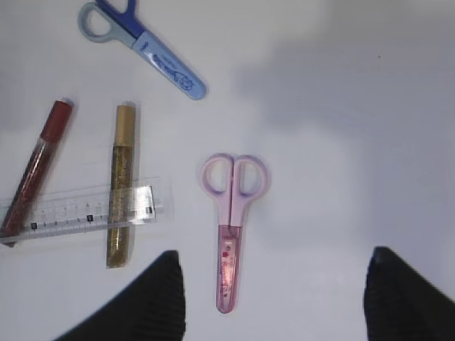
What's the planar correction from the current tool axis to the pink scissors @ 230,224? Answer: Left by 0.030 m, down by 0.100 m.
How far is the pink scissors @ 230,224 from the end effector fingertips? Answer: 0.211 m.
